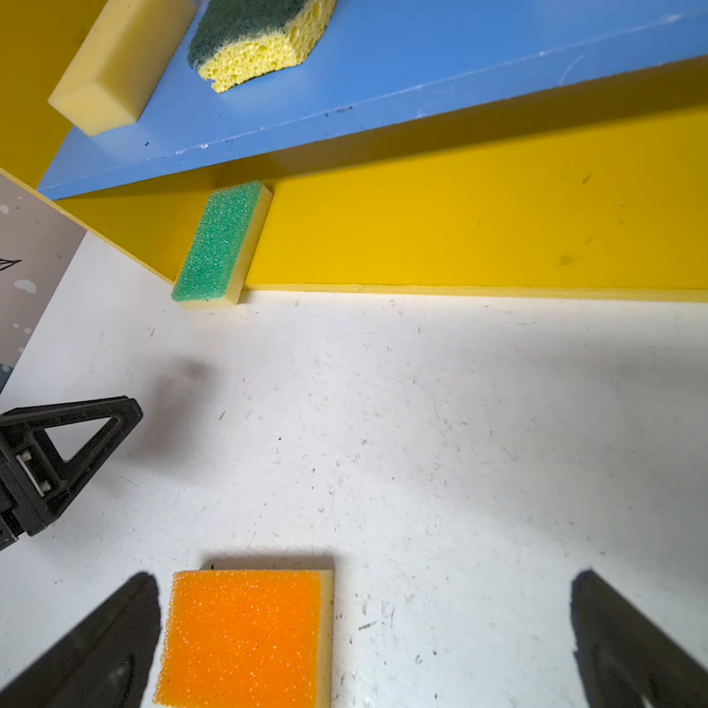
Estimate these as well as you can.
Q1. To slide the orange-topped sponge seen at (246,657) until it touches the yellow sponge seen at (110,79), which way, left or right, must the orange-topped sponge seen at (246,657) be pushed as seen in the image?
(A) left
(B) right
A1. (A)

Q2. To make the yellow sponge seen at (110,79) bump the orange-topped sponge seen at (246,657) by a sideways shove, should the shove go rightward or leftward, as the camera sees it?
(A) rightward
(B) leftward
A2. (A)

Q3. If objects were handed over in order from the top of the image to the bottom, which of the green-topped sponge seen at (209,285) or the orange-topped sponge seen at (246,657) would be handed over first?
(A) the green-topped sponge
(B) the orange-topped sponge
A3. (A)

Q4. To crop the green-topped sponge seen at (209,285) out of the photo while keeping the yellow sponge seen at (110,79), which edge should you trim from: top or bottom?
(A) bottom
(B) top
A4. (A)

